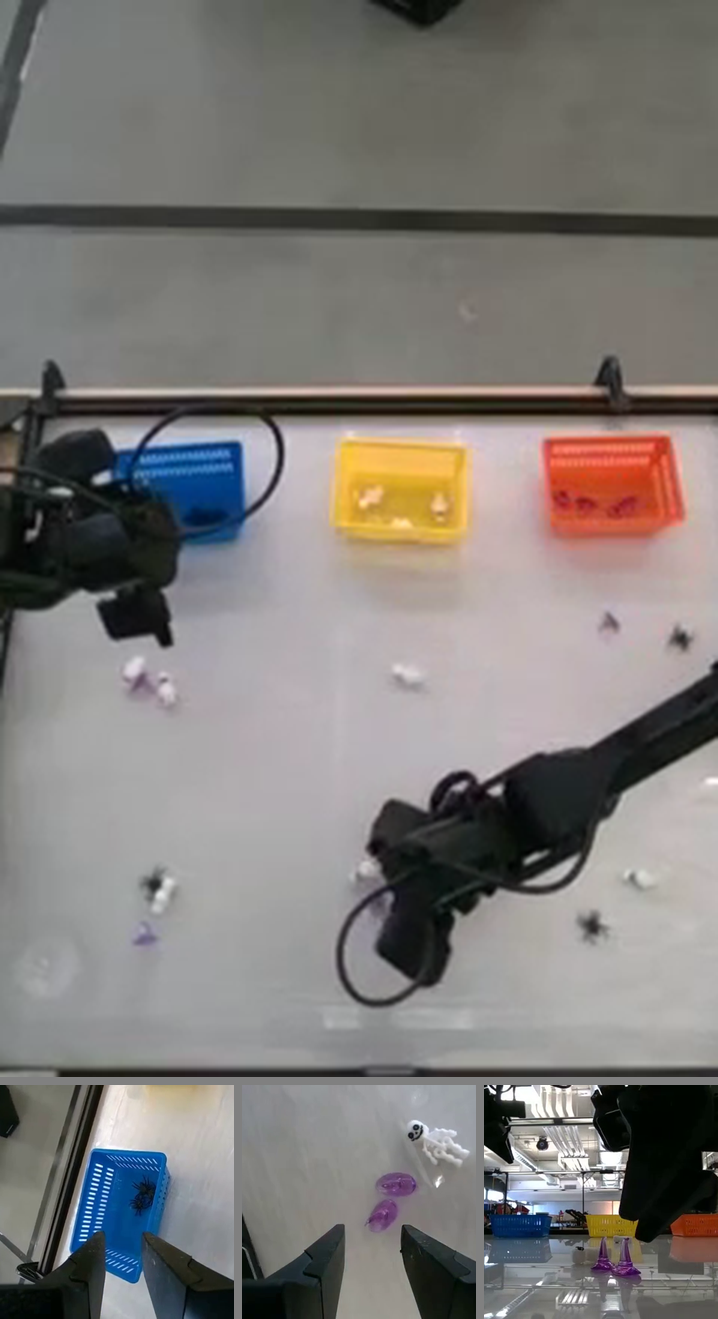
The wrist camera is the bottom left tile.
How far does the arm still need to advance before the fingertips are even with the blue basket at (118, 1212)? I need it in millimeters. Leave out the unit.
204
